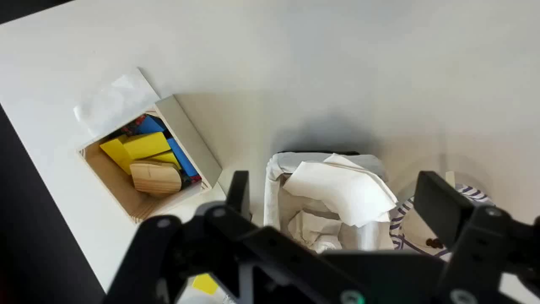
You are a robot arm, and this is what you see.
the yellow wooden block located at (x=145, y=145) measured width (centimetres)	3.2
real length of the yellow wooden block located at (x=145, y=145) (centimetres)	5.8
